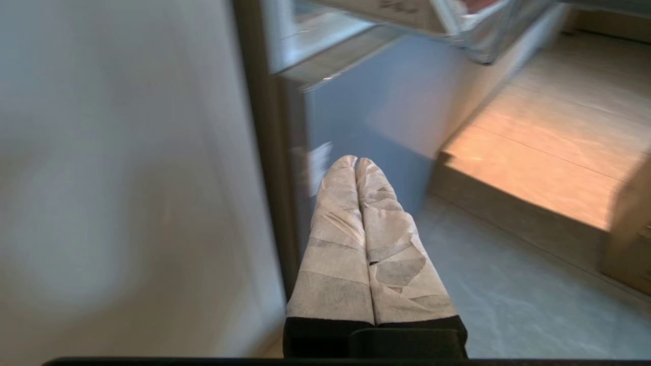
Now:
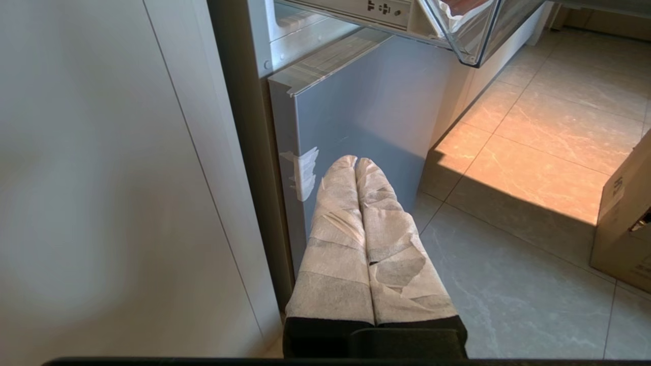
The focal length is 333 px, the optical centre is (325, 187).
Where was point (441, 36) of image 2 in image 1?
[454, 35]
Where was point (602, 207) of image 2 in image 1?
[612, 211]
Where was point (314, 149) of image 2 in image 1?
[327, 144]
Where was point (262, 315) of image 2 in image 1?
[266, 311]
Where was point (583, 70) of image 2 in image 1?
[596, 74]
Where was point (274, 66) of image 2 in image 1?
[287, 62]
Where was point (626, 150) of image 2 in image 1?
[639, 155]
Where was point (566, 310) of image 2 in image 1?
[573, 315]
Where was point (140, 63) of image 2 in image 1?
[160, 56]
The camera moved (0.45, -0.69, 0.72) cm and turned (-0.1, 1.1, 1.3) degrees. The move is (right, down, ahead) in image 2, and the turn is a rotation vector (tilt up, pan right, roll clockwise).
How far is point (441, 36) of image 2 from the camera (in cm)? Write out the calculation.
Same point in image 1: (454, 35)
Lens distortion: small
Without the rotation = (454, 35) rotated by (0.1, -1.1, -1.3) degrees = (443, 33)
Shift in y = 33 - 36 = -3 px, too small to triangulate
Depth ≈ 34.3 cm
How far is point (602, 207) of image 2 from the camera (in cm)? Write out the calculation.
Same point in image 1: (612, 211)
Lens distortion: small
Without the rotation = (612, 211) rotated by (0.1, -1.1, -1.3) degrees = (601, 204)
Shift in y = 204 - 207 = -3 px, too small to triangulate
Depth ≈ 130.0 cm
